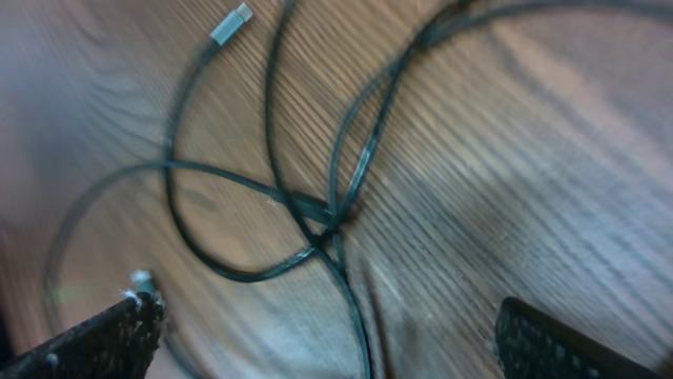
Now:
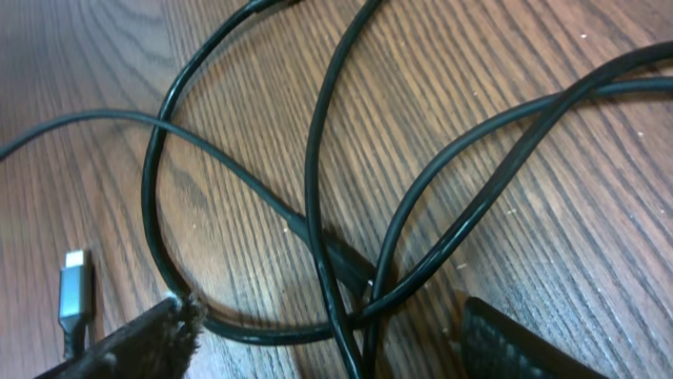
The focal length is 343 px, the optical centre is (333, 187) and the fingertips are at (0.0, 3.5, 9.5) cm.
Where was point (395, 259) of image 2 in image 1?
[341, 189]
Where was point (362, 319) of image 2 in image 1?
[326, 234]
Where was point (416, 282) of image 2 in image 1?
[353, 198]
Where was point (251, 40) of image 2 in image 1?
[209, 85]
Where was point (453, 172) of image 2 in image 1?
[362, 122]
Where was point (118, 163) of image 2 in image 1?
[147, 203]
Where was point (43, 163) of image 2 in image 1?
[96, 225]
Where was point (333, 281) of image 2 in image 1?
[300, 218]
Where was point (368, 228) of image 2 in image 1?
[322, 181]
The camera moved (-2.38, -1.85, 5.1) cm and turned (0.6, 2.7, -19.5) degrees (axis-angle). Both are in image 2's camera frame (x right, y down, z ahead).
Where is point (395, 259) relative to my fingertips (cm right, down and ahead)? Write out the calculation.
Match in image 1: (341, 189)
Lens distortion: small
Corrected for the turn = (341, 189) rotated by (-0.6, -2.7, 19.5) degrees = (323, 192)
Parallax in x = 323 - 395 = -72 px
Pixels from centre = 323 - 333 = -10 px
Depth = (focal length * move right - pixels from centre * move ahead) / parallax = (343 * (-2.38) - (-10) * 5.1) / (-72) = (-816.34 - (-51)) / (-72) = -765.34 / (-72) = 10.6 cm
Right of the camera = (x - centre x) * depth / focal length = (395 - 333) * 10.6 / 343 = 1.9 cm
Down from the camera = (y - centre y) * depth / focal length = (259 - 187) * 10.6 / 343 = 2.2 cm
Offset = (right, down, depth) - fingertips = (1.9, 2.2, 10.6) - (0.0, 3.5, 9.5) = (1.9, -1.3, 1.1) cm
Between the fingers? no
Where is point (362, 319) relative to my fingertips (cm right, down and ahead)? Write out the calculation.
Match in image 1: (326, 234)
Lens distortion: small
Corrected for the turn = (326, 234) rotated by (-0.6, -2.7, 19.5) degrees = (294, 230)
Parallax in y = 230 - 319 = -89 px
Pixels from centre = 230 - 187 = 43 px
Depth = (focal length * move down - pixels from centre * move ahead) / parallax = (343 * (-1.85) - 43 * 5.1) / (-89) = (-634.55 - 219.3) / (-89) = -853.85 / (-89) = 9.6 cm
Right of the camera = (x - centre x) * depth / focal length = (362 - 333) * 9.6 / 343 = 0.8 cm
Down from the camera = (y - centre y) * depth / focal length = (319 - 187) * 9.6 / 343 = 3.7 cm
Offset = (right, down, depth) - fingertips = (0.8, 3.7, 9.6) - (0.0, 3.5, 9.5) = (0.8, 0.2, 0.1) cm
Between the fingers? yes
